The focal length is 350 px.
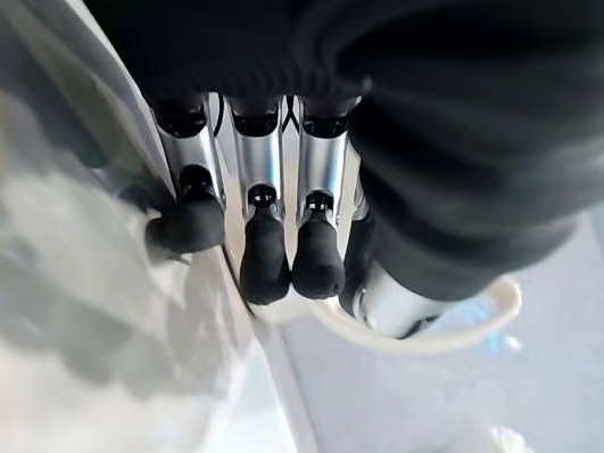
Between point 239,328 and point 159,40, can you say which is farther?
point 239,328

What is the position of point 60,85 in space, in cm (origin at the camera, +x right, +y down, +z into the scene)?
(-5.5, -3.2, 8.3)

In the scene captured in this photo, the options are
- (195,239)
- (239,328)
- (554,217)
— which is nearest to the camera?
(554,217)

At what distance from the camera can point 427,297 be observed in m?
0.100

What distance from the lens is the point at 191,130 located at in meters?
0.109

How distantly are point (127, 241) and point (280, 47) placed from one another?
0.060 metres

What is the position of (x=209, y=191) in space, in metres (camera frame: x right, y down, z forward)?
(-0.031, -0.011, 0.118)

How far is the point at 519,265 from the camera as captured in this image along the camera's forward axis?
74 millimetres

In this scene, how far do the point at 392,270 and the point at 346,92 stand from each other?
0.162 ft

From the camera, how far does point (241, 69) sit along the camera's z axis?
0.235ft

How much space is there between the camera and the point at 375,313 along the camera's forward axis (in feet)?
0.391

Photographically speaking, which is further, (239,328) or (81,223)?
(239,328)

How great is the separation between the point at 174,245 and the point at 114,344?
41 mm

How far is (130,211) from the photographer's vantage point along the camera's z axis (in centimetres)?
9.7

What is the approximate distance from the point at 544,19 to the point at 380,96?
0.026 metres

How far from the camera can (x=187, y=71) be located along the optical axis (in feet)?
0.241

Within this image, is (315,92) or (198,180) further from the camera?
(198,180)

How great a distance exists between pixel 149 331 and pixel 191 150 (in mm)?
56

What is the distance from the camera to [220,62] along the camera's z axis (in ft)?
0.231

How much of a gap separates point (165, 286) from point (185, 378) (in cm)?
2.7

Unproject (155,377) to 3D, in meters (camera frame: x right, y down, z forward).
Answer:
(-0.036, 0.037, 0.083)

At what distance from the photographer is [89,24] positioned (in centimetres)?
10.9

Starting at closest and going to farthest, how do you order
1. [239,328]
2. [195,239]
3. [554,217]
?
[554,217]
[195,239]
[239,328]
